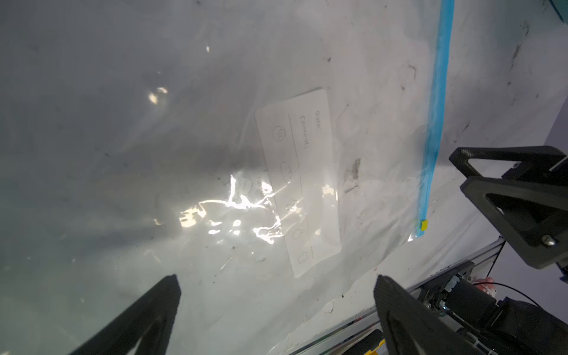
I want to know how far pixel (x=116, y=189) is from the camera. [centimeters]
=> Somewhere near 9.7 cm.
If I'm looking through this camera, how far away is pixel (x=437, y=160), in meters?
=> About 0.237 m.
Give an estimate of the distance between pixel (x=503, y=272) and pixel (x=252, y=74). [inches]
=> I get 33.5 in.
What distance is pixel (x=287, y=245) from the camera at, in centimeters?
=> The depth is 16.2 cm.
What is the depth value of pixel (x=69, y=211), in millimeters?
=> Approximately 91 mm.
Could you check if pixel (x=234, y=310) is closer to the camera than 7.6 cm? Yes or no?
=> No.
